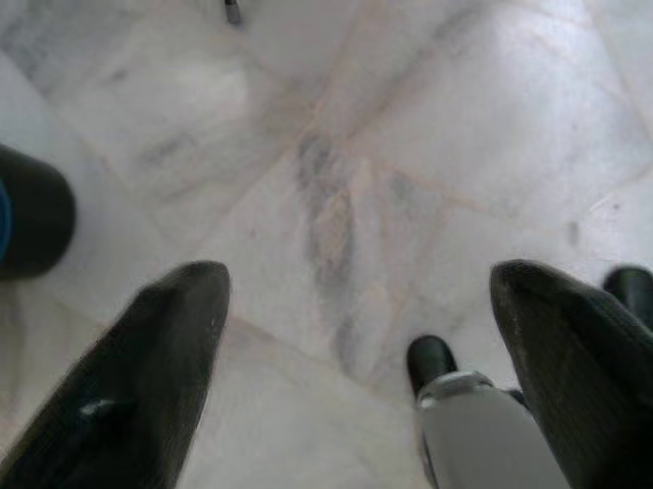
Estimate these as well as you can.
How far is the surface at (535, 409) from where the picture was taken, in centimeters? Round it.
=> 8
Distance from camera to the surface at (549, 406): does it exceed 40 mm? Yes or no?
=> yes
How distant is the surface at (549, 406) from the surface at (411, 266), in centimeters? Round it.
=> 56
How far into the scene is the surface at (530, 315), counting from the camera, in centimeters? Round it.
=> 8
